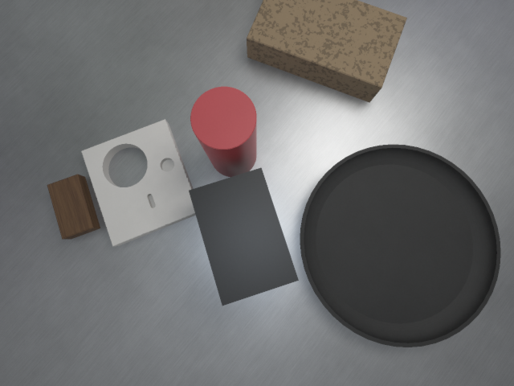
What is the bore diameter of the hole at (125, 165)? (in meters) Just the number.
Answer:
0.040
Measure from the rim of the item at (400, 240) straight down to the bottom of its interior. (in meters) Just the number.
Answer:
0.011
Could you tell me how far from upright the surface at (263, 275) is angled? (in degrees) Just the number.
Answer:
90
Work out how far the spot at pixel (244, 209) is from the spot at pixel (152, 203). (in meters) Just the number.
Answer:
0.101
